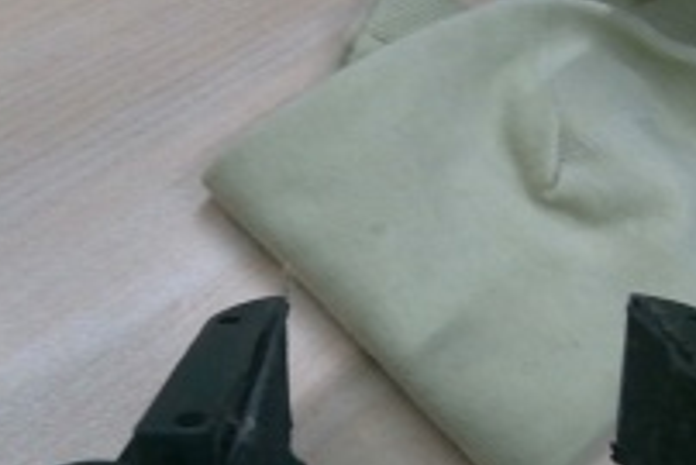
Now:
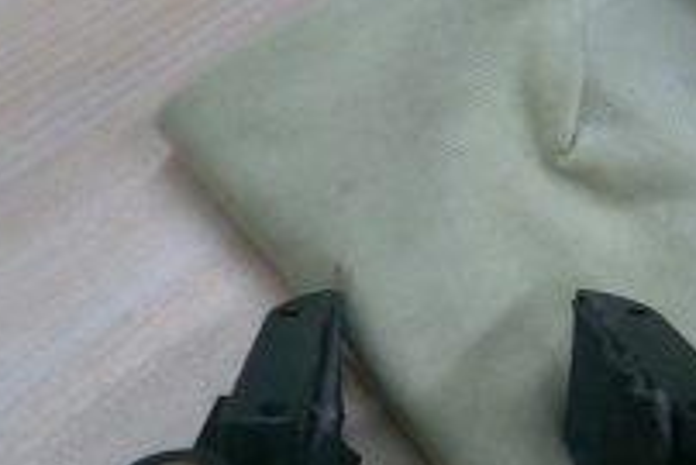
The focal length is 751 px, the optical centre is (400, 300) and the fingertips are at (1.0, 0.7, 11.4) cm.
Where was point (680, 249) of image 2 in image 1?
[652, 256]
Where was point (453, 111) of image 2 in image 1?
[455, 160]
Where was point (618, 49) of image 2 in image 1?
[582, 101]
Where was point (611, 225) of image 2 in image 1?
[593, 243]
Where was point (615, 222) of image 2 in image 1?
[596, 240]
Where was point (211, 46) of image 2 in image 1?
[247, 80]
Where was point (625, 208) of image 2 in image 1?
[603, 228]
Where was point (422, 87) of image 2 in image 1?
[428, 142]
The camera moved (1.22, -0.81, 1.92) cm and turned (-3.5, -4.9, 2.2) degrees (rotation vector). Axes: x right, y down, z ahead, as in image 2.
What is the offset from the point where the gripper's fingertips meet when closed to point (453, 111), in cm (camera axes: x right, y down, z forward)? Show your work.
In image 1: (455, 160)
Lens distortion: small
Without the rotation = (455, 160) rotated by (3.5, 4.9, -2.2) degrees = (515, 107)
Shift in x = 515 - 453 = 62 px
Pixels from centre = 515 - 400 = 115 px
Depth = (focal length × move right - pixels from centre × move ahead) / shift = (751 × 1.22 - 115 × 1.92) / 62 = (916.22 - 220.8) / 62 = 695.42 / 62 = 11.2 cm
Right of the camera = (x - centre x) × depth / focal length = (453 - 400) × 11.2 / 751 = 0.8 cm
Down from the camera = (y - centre y) × depth / focal length = (111 - 300) × 11.2 / 751 = -2.8 cm
From the fingertips = (right, down, depth) - fingertips = (0.8, -2.8, 11.2) - (1.0, 0.7, 11.4) = (-0.2, -3.5, -0.2) cm
Between the fingers? no
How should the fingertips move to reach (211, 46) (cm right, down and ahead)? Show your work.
In image 1: (247, 80)
Lens distortion: small
Without the rotation = (247, 80) rotated by (3.5, 4.9, -2.2) degrees = (301, 38)
Shift in x = 301 - 211 = 90 px
Pixels from centre = 301 - 400 = -99 px
Depth = (focal length × move right - pixels from centre × move ahead) / shift = (751 × 1.22 - (-99) × 1.92) / 90 = (916.22 - (-190.08)) / 90 = 1106.3 / 90 = 12.3 cm
Right of the camera = (x - centre x) × depth / focal length = (211 - 400) × 12.3 / 751 = -3.1 cm
Down from the camera = (y - centre y) × depth / focal length = (46 - 300) × 12.3 / 751 = -4.2 cm
From the fingertips = (right, down, depth) - fingertips = (-3.1, -4.2, 12.3) - (1.0, 0.7, 11.4) = (-4.1, -4.9, 0.9) cm
Between the fingers? no
